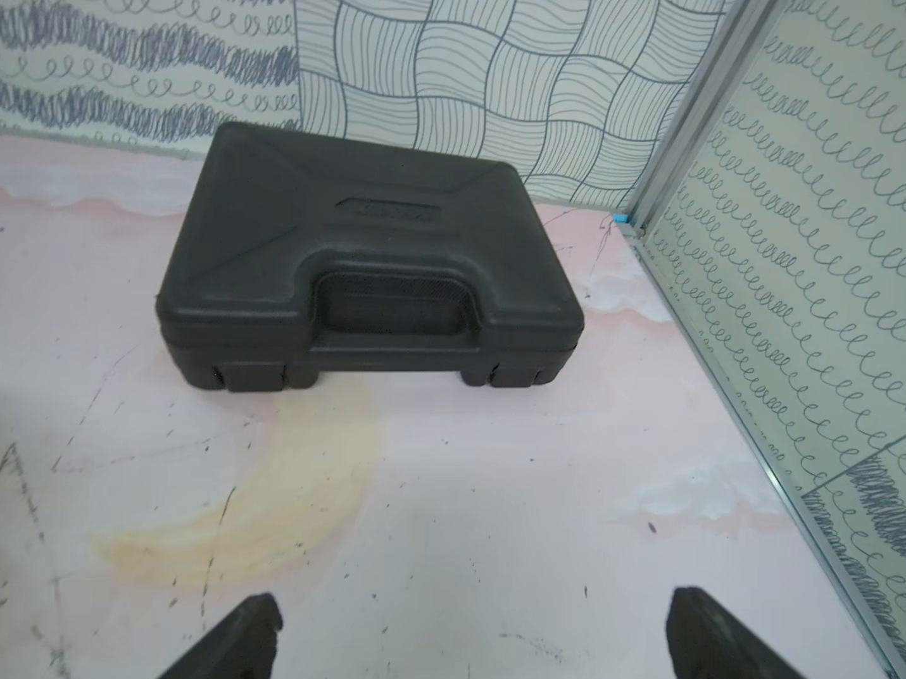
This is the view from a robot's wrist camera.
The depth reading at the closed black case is 10.2 inches.
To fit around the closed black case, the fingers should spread 9.2 inches.
